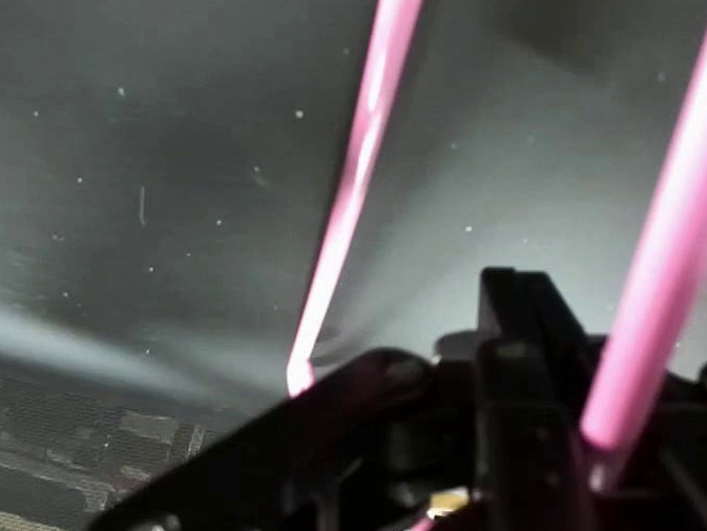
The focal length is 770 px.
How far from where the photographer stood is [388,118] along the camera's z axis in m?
0.172

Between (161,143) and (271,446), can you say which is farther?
(161,143)

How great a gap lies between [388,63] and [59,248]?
183 mm

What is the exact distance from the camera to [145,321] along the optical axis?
0.342 meters

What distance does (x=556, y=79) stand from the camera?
0.485 feet

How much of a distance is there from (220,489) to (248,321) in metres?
0.219

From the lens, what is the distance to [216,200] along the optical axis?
0.227 metres

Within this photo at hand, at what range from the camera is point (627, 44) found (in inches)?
5.33

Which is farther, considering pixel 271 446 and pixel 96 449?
pixel 96 449

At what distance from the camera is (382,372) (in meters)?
0.119

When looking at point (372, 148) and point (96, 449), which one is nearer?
point (372, 148)

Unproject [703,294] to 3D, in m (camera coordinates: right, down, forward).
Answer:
(0.094, 0.008, 0.204)

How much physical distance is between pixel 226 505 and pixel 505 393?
0.043 m

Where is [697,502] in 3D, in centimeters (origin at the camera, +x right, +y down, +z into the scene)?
(3.9, 2.7, 8.7)

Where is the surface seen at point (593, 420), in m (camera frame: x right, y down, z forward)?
(0.034, 0.022, 0.108)

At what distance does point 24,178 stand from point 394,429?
0.179 meters

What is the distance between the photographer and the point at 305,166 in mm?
199

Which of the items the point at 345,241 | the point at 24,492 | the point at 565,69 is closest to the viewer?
the point at 565,69

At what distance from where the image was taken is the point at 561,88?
0.492ft

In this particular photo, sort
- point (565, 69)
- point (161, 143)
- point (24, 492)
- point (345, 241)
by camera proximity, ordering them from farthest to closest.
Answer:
point (24, 492) → point (345, 241) → point (161, 143) → point (565, 69)

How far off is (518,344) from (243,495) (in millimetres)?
55

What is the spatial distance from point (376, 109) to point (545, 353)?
67 millimetres

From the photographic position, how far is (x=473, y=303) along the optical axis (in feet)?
0.807
